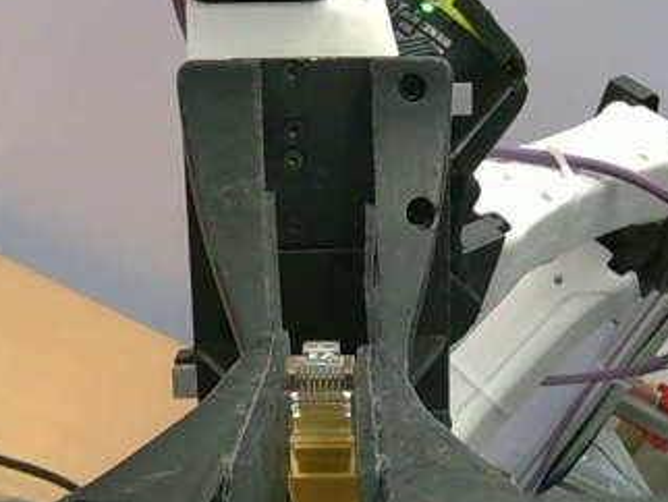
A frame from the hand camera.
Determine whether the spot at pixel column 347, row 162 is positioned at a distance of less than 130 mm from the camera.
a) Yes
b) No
b
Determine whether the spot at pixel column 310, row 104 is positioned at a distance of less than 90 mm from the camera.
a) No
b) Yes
a
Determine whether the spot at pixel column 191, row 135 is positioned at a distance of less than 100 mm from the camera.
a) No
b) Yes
a
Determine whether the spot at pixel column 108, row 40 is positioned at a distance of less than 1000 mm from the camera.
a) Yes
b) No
a
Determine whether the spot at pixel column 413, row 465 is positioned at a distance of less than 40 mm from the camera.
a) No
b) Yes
a
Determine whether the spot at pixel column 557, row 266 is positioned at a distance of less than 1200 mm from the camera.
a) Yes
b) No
a
